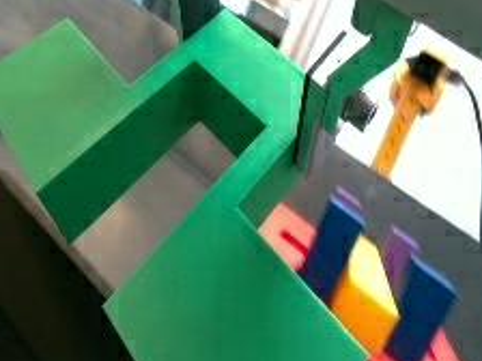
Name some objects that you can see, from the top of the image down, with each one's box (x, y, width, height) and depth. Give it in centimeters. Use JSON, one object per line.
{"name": "purple block", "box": [334, 185, 28, 30], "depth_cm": 38.9}
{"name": "blue block", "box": [299, 196, 67, 107], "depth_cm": 26.1}
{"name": "purple block", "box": [381, 226, 39, 64], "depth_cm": 36.9}
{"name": "yellow block", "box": [329, 236, 71, 119], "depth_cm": 23.8}

